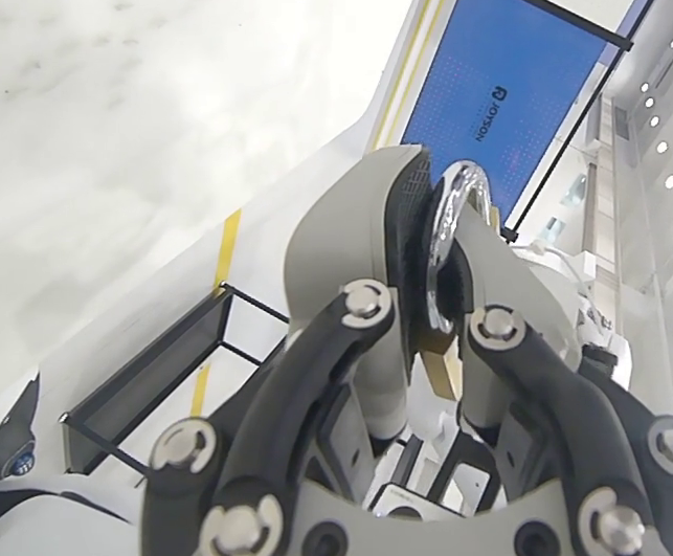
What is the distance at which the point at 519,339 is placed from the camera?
0.087 m

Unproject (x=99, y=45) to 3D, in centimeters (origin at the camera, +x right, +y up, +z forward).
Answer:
(-9.5, 9.3, 20.8)

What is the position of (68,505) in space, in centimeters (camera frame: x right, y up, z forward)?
(-22.3, -19.0, 49.4)

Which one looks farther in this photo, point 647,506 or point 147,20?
point 147,20

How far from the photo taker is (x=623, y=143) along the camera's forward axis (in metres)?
7.180

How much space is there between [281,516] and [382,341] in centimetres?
3.6

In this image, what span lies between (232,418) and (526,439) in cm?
4.8

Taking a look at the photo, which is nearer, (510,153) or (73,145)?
(73,145)

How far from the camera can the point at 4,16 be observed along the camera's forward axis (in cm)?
16.8

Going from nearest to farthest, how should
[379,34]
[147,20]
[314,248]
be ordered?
[314,248], [147,20], [379,34]

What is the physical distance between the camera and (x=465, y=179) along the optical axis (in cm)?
12.1

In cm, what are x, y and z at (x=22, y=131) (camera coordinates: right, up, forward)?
(-11.9, 5.6, 20.6)

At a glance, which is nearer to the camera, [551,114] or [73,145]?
[73,145]

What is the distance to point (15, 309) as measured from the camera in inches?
10.89

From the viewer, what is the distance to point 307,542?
0.069 metres

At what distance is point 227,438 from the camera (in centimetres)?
8.7

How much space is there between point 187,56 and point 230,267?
85.66 inches

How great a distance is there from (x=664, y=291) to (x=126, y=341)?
6.424m

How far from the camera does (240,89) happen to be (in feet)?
1.064

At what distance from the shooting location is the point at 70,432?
1934mm

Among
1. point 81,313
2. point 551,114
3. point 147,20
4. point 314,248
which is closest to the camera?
point 314,248

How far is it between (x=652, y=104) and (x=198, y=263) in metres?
7.931

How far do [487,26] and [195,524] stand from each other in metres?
2.951
